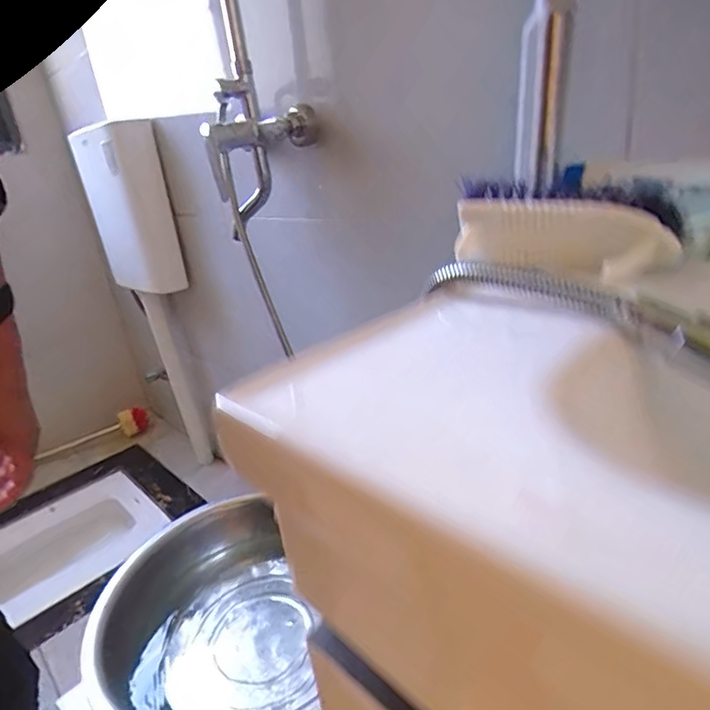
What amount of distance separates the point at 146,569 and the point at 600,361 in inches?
39.95

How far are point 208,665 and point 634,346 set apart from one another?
0.971m

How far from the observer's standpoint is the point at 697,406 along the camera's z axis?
0.245 meters

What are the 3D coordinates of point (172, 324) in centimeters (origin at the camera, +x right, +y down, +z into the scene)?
(-52.5, -8.8, 144.8)

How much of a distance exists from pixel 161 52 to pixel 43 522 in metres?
1.633

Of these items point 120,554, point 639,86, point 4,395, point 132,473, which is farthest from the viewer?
point 132,473

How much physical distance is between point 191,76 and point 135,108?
23.5cm

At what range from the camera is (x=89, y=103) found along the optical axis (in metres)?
1.555

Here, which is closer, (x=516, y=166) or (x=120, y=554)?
(x=516, y=166)

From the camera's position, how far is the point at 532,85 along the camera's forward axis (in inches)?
16.53

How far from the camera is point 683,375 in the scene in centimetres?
24.5

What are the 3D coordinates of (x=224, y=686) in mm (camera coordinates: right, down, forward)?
(-232, 590, 897)

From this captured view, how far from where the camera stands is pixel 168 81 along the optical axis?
1.842 metres

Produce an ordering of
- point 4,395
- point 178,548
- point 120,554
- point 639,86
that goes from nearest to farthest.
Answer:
point 639,86
point 4,395
point 178,548
point 120,554

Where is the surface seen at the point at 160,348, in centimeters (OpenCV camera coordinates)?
(-57.1, -1.9, 148.2)

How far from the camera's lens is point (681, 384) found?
0.247m

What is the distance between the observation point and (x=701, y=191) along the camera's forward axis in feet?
1.311

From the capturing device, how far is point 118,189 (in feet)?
3.796

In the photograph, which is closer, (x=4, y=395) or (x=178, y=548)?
(x=4, y=395)

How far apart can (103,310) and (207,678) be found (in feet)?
4.605

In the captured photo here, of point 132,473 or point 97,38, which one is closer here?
point 132,473

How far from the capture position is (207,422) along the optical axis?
58.88 inches

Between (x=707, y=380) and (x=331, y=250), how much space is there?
2.135 feet
